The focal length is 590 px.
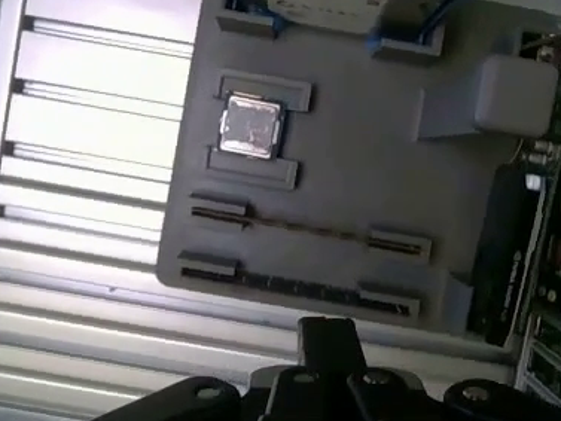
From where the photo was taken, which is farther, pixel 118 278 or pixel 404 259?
pixel 118 278

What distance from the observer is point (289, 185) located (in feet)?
1.149

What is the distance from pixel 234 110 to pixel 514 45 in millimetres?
162

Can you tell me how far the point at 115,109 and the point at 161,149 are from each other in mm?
38

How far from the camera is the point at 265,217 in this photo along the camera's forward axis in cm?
36.1

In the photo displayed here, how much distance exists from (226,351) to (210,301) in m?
0.034

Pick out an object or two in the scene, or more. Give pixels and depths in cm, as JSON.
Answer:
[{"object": "small square metal chip", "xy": [250, 125], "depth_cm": 34.5}, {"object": "ram", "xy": [299, 286], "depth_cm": 36.5}]

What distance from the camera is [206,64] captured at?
0.352 m

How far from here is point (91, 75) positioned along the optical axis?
361 millimetres

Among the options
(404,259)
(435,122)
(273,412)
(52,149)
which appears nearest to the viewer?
(273,412)

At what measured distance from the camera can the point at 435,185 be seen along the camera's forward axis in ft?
1.177

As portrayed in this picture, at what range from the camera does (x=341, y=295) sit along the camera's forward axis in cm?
36.3

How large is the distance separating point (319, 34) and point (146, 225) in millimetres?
159

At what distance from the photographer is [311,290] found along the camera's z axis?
0.364 meters

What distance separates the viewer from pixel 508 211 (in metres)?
0.303

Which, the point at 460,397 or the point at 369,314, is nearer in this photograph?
the point at 460,397

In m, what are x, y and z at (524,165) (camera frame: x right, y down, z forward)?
(0.126, -0.023, 0.300)

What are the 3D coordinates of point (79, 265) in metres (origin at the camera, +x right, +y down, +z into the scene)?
(-0.126, 0.034, 0.373)
